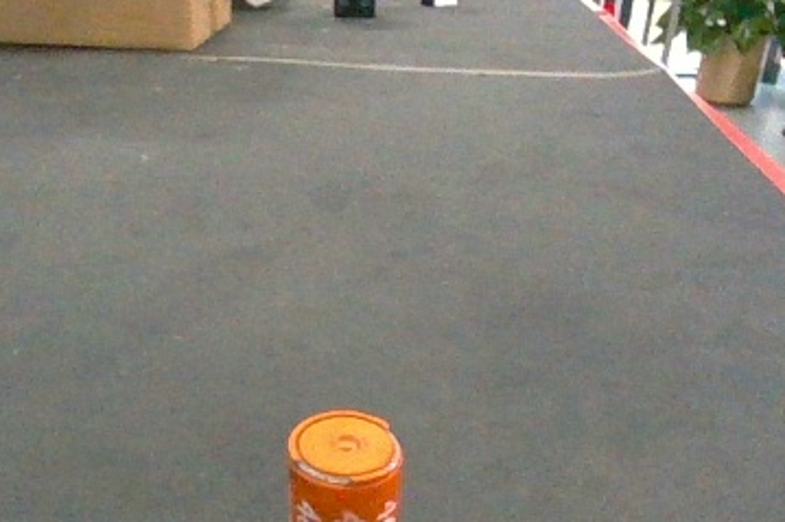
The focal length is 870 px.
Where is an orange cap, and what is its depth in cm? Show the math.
Pixel: (344, 518)
Edges: (291, 519), (399, 519)
Size in pixels = 399 − 291 = 108 px
Real size ≈ 4.3 cm
Distance = focal length × real size ÷ size in pixels = 870 × 4.3 ÷ 108 = 34.6 cm
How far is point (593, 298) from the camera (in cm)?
65.2
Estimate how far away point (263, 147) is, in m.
0.970
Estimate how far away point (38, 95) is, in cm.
116.1
